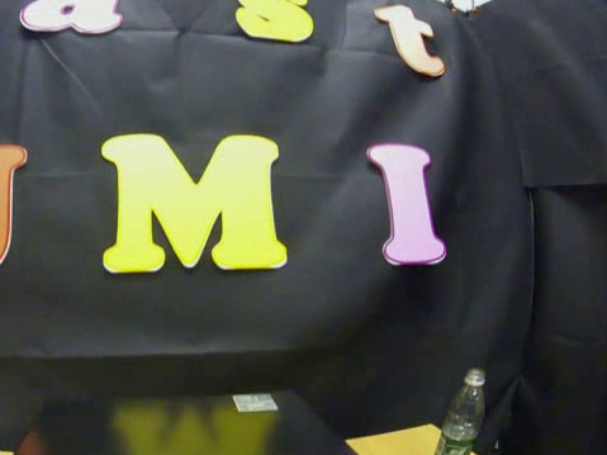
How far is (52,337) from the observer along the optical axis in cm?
54.4

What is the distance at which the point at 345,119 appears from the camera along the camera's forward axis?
85.3cm

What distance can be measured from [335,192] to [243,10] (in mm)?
534

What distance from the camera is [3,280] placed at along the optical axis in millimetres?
527

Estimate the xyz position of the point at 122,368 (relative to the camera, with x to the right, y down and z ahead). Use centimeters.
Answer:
(-29.4, 26.3, 58.0)

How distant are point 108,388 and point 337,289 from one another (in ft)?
1.53

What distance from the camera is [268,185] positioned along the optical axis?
76.7 centimetres

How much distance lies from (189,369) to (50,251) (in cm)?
33.6

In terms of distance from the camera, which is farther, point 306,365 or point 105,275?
point 306,365

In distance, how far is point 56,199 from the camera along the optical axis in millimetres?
598

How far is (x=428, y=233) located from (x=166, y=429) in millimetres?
709

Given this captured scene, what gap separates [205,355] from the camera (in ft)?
2.10

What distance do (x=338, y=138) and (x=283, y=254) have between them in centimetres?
30.6

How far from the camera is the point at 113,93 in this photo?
688mm

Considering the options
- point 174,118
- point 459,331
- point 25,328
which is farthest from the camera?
point 459,331

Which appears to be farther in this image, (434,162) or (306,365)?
(434,162)

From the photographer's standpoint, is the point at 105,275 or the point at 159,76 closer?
the point at 105,275

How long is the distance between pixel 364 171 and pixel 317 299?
0.32m

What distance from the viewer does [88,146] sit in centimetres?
64.5

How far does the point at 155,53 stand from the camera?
73.5 cm

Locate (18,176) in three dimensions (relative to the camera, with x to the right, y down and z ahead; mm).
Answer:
(-478, -127, 577)

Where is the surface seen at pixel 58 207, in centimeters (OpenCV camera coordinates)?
(-40.5, -5.5, 59.7)

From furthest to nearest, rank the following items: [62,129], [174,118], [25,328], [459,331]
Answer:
[459,331]
[174,118]
[62,129]
[25,328]
